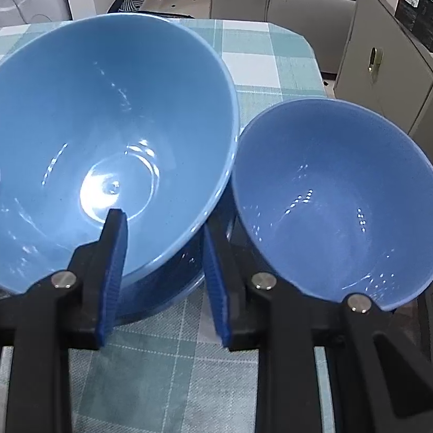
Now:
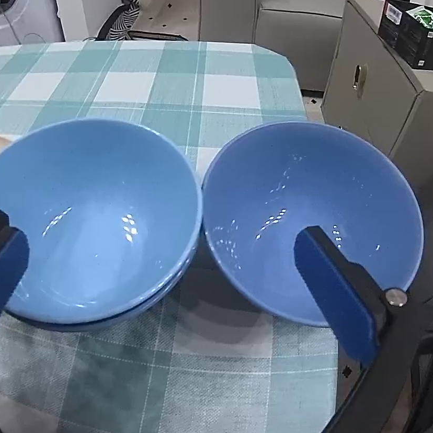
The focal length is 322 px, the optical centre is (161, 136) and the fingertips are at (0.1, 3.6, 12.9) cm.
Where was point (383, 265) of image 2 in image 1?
[406, 250]
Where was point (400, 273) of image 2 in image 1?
[427, 259]
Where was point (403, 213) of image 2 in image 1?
[429, 197]
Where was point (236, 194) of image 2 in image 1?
[261, 173]
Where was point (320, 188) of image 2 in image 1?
[345, 170]
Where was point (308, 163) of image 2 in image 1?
[333, 144]
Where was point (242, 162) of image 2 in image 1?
[267, 141]
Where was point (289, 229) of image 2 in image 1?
[316, 211]
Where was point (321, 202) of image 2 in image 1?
[347, 184]
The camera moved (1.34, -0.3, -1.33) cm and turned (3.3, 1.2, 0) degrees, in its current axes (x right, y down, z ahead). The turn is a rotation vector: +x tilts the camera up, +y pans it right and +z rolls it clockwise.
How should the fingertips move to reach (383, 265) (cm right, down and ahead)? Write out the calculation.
Match in image 1: (406, 250)
Lens distortion: too large to triangulate
Depth by eye: about 18.2 cm
Right of the camera: about 16.5 cm
Down from the camera: about 9.6 cm
From the fingertips = (right, down, depth) - fingertips = (16.5, 9.6, 18.2) - (0.1, 3.6, 12.9) = (16.4, 6.0, 5.3) cm
Is that point where the fingertips would close? no
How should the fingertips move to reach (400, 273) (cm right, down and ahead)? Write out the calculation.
Match in image 1: (427, 259)
Lens distortion: too large to triangulate
Depth by eye: about 15.8 cm
Right of the camera: about 16.2 cm
Down from the camera: about 9.3 cm
From the fingertips = (right, down, depth) - fingertips = (16.2, 9.3, 15.8) - (0.1, 3.6, 12.9) = (16.1, 5.7, 2.9) cm
Is that point where the fingertips would close? no
